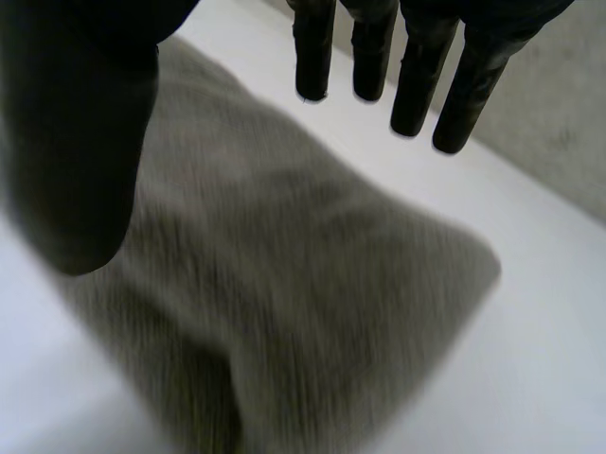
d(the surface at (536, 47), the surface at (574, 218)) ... 26 centimeters.
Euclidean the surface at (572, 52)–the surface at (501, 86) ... 10 centimeters.
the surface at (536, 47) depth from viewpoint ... 56 centimeters.
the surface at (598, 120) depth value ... 53 centimeters.
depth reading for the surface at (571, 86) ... 54 centimeters.
